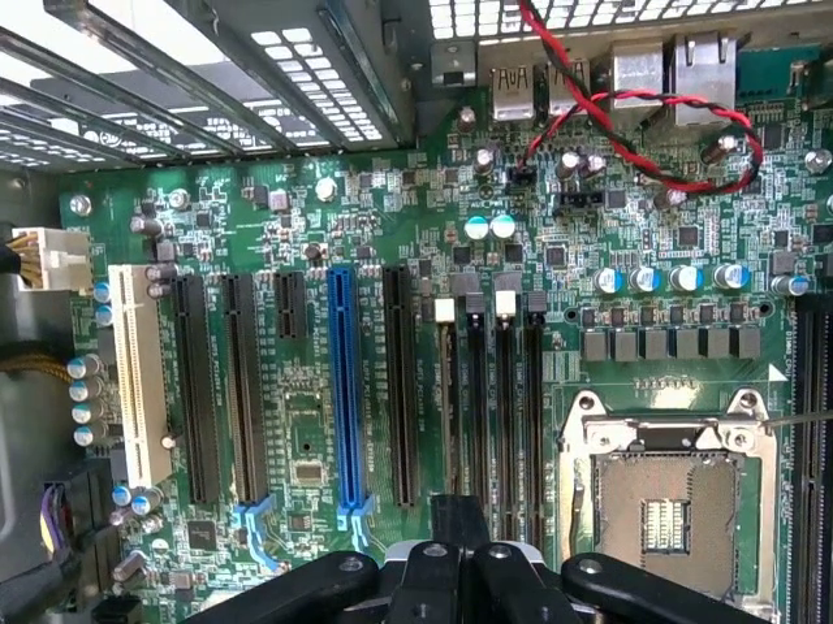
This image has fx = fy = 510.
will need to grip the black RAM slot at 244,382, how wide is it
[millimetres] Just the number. 13
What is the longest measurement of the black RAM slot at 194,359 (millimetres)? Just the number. 88
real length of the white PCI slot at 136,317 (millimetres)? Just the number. 85
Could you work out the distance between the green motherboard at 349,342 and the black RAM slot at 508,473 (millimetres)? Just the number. 78
